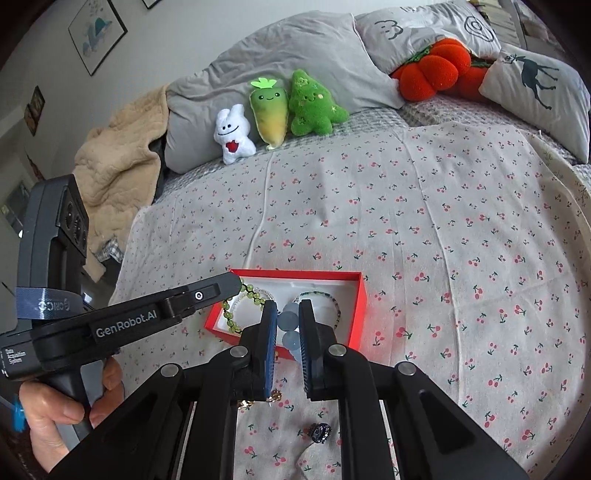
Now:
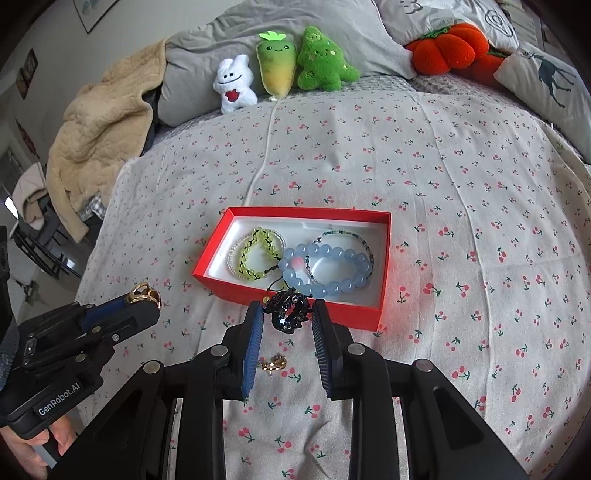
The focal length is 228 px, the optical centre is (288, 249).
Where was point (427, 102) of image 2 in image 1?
[412, 138]
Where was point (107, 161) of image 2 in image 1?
[121, 206]
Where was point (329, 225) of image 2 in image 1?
[312, 284]
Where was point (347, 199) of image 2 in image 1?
[333, 255]
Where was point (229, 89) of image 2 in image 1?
[228, 140]
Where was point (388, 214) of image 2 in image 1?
[359, 273]
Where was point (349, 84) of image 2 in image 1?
[339, 124]
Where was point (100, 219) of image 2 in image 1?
[118, 262]
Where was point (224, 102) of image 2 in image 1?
[225, 153]
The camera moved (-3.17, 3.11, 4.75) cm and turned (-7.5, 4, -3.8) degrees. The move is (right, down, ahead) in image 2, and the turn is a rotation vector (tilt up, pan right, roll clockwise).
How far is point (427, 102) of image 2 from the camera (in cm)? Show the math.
Match in image 1: (412, 138)
Lens distortion: too large to triangulate
Depth by eye ≈ 31.7 cm
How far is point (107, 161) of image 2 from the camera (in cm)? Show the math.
Match in image 1: (121, 206)
Lens distortion: too large to triangulate
Depth by eye ≈ 69.8 cm
